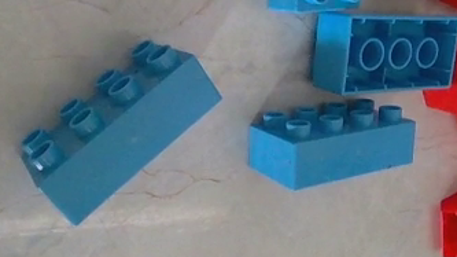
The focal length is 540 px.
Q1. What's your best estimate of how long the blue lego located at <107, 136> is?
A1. My estimate is 6.2 centimetres.

